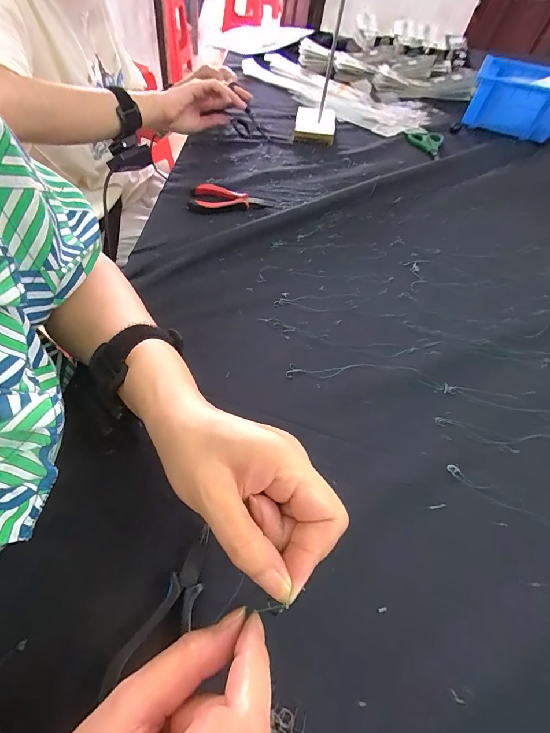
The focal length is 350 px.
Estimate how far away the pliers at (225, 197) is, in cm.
50.0
